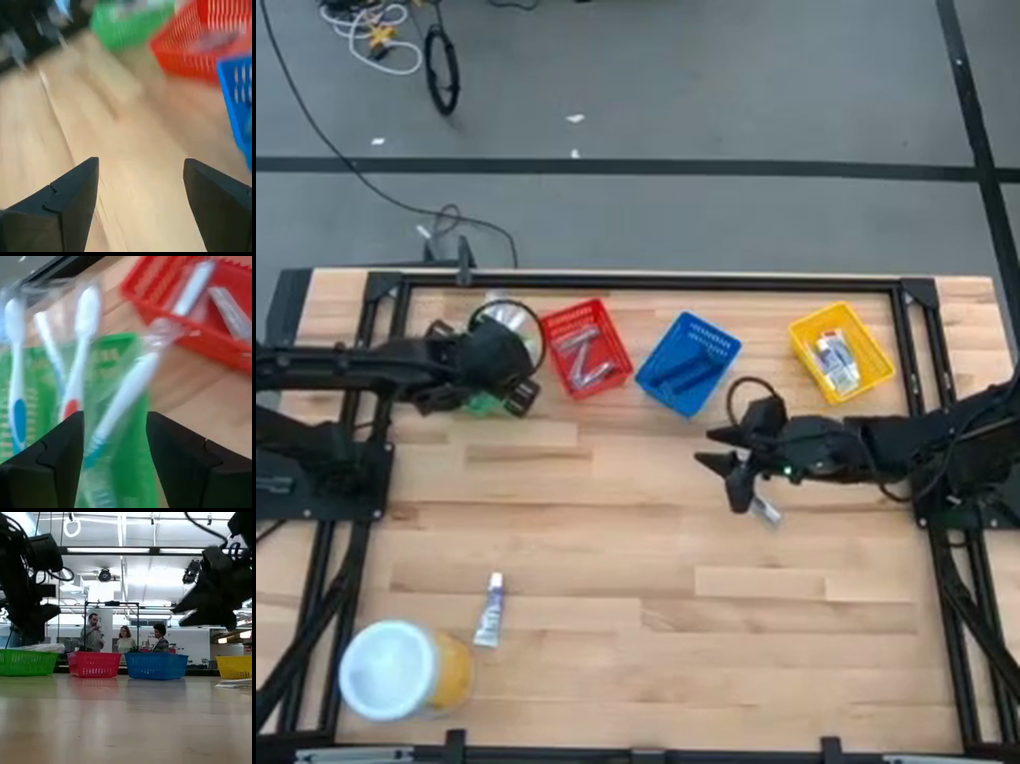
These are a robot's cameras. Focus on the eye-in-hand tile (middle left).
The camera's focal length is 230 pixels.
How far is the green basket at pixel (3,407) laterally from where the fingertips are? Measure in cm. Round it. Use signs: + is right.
-8
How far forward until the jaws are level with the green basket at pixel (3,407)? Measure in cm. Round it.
5
